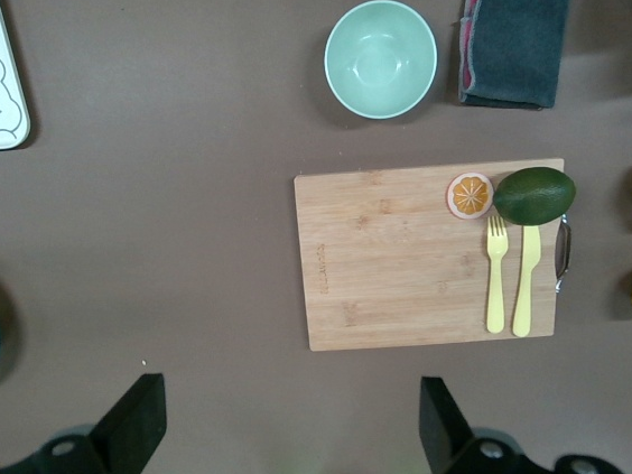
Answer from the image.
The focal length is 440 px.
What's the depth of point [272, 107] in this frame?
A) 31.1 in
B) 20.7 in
B
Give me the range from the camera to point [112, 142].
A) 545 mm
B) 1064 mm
A
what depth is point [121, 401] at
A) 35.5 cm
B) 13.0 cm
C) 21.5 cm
B
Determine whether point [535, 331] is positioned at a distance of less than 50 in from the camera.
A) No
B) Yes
B
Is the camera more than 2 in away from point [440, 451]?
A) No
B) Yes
B
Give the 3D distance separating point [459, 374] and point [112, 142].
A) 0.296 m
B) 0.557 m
B
